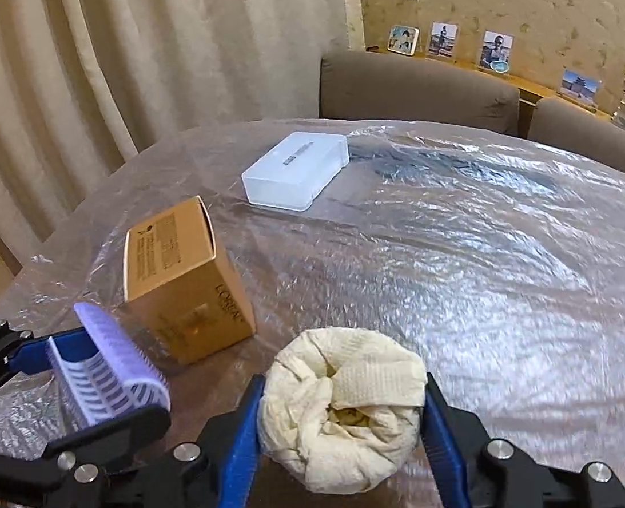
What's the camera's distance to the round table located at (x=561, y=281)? 16 cm
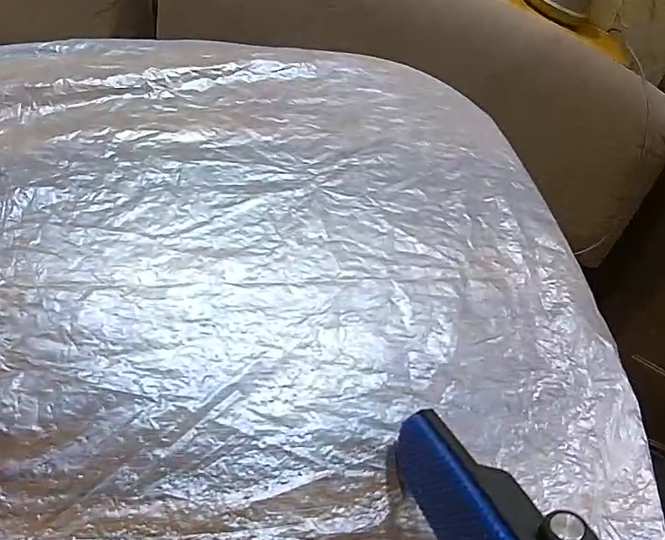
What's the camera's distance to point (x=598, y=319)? 15 cm
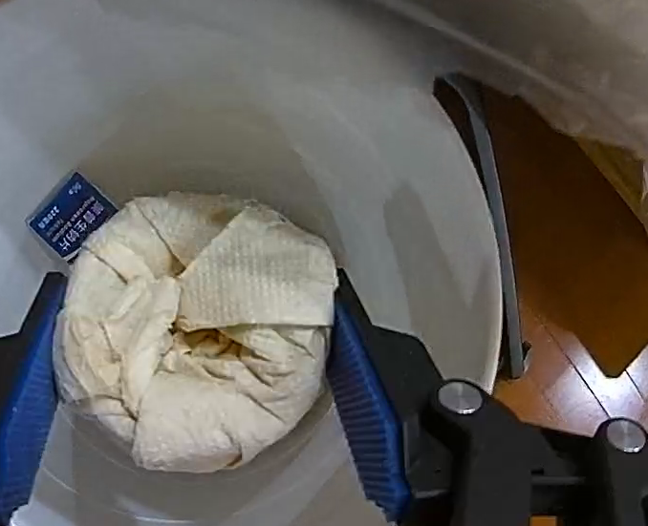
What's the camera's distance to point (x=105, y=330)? 10 cm
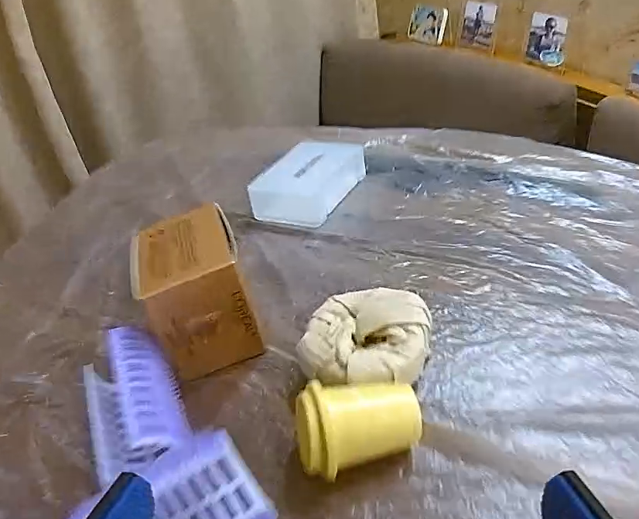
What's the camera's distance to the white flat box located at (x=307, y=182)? 31 cm
